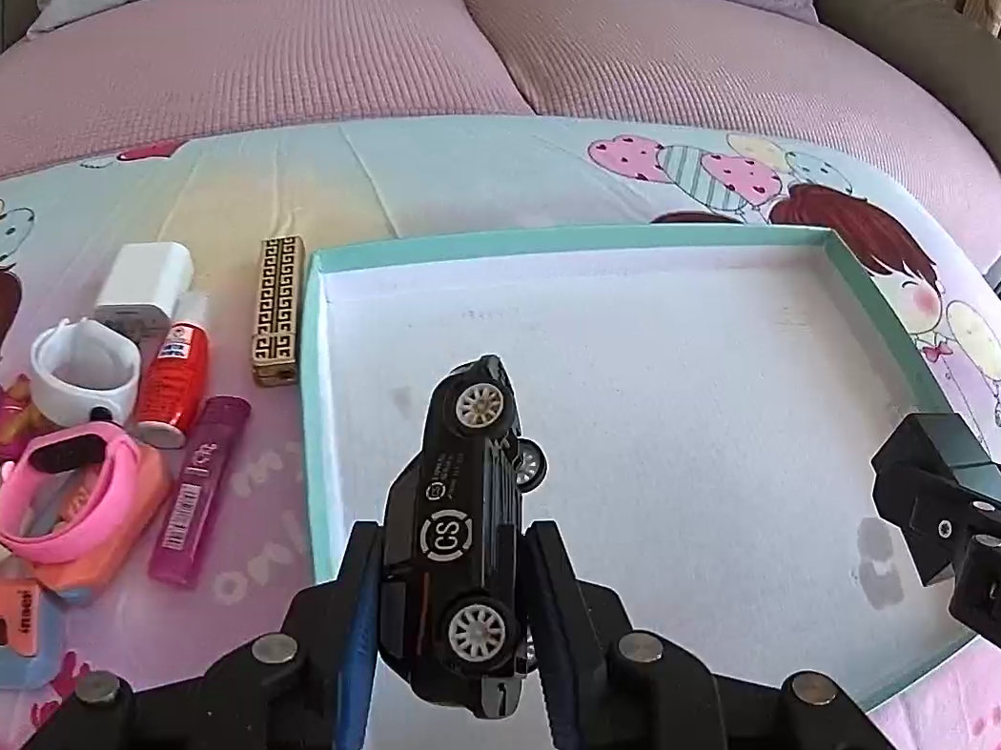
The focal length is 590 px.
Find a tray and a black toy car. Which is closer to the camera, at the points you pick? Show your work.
Tray: pixel (713, 385), depth ≈ 24.8 cm
Black toy car: pixel (453, 631), depth ≈ 9.0 cm
Compare the depths: 9.0 < 24.8
Closer to the camera: black toy car
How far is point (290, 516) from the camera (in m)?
0.211
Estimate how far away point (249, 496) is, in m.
0.214
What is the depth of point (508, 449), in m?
0.112
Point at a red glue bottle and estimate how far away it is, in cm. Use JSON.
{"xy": [173, 385], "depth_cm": 22.3}
